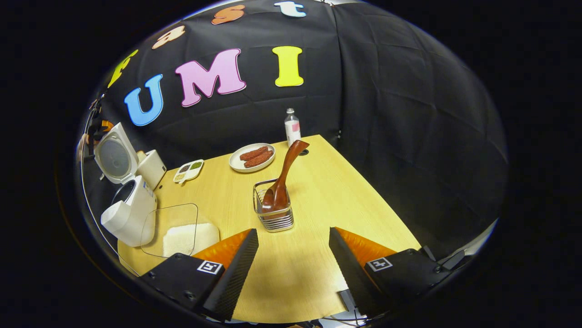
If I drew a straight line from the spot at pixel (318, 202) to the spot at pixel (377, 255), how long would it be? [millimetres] It comes to 311 millimetres.
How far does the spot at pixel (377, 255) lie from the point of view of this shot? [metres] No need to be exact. About 0.07 metres from the camera.
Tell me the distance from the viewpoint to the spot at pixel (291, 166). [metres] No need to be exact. Around 0.54 metres.
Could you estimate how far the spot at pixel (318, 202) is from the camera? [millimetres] I'd say 383 millimetres.
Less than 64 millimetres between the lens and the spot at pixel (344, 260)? No.
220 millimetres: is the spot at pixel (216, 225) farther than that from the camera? Yes.
